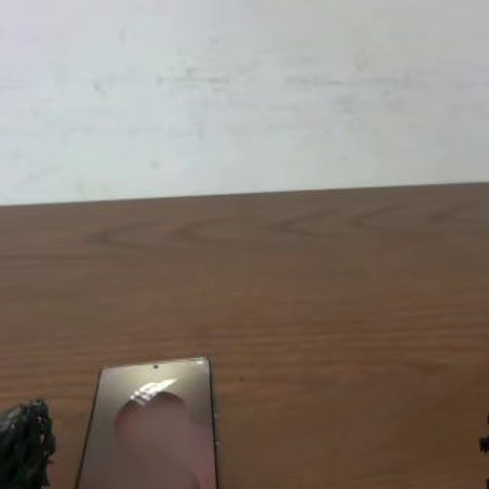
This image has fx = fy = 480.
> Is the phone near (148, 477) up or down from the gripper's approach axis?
down
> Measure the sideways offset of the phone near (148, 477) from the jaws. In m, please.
0.074 m left
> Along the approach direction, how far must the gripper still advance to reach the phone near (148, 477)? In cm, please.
11.6 cm
